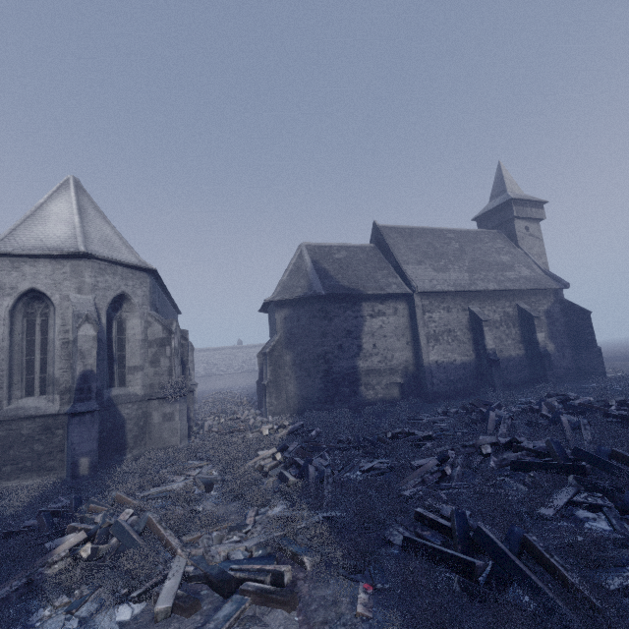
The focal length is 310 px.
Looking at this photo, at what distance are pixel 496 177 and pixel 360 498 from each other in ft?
109

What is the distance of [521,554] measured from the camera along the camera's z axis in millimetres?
4125

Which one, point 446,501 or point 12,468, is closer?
point 446,501

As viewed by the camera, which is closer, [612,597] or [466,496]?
[612,597]

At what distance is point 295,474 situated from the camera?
8.07 meters

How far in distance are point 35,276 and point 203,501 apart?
9319mm

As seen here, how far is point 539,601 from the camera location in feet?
10.3

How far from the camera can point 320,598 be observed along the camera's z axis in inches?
163

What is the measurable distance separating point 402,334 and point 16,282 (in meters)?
18.5

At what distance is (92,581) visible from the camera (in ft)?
14.6

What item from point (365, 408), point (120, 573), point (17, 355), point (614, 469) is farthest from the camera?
point (365, 408)

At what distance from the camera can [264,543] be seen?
5207mm

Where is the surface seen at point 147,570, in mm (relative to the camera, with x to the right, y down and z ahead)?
(-2510, 3857, 4738)

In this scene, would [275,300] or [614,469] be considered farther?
[275,300]

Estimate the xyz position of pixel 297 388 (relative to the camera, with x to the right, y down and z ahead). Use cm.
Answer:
(-104, 448, 1897)

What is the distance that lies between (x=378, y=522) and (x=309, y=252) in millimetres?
18415

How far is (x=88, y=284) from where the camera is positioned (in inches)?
436

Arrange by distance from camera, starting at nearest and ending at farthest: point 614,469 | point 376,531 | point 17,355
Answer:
1. point 376,531
2. point 614,469
3. point 17,355

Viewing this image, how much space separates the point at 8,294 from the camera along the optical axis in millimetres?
10164

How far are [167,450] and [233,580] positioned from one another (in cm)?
887

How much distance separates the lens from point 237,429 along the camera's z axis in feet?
46.3

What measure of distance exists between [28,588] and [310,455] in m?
6.24

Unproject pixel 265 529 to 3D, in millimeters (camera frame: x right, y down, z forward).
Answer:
(-844, 3723, 5453)
